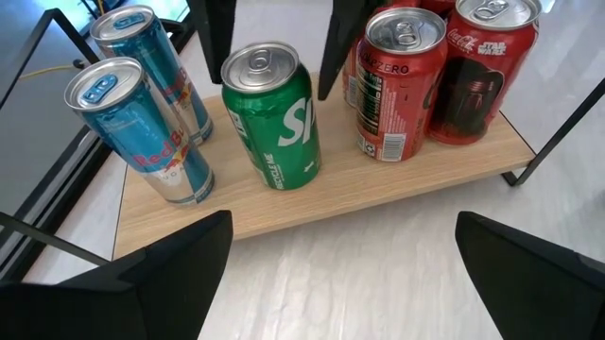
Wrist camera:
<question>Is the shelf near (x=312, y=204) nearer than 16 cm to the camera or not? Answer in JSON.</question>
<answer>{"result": false}</answer>
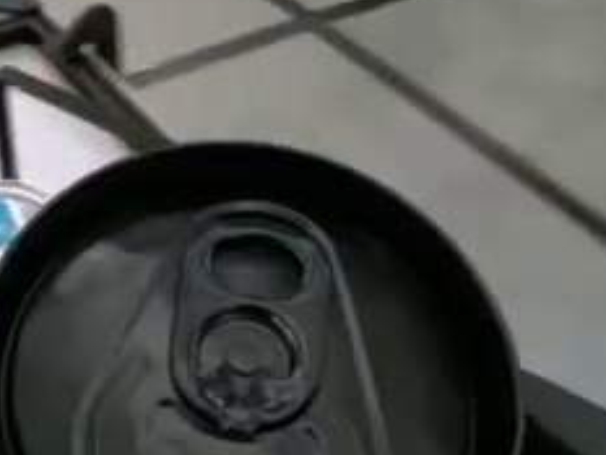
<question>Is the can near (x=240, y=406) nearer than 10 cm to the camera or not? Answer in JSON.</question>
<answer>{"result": true}</answer>
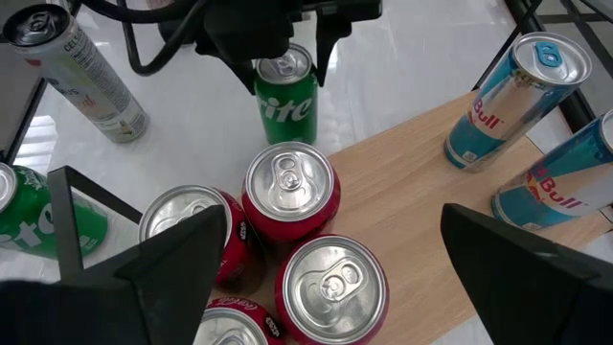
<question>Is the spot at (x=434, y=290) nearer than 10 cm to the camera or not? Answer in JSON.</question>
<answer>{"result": false}</answer>
